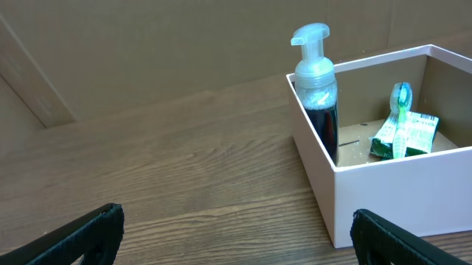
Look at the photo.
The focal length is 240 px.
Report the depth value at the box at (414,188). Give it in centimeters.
17.6
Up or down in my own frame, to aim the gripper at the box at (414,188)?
down
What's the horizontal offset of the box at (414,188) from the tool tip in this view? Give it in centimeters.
right: 13.3
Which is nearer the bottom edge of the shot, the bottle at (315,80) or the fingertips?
the fingertips
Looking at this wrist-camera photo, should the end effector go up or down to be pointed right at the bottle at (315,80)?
up
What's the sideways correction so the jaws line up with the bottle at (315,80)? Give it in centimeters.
right: 8.4
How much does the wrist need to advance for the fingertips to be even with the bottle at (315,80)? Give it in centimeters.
18.1
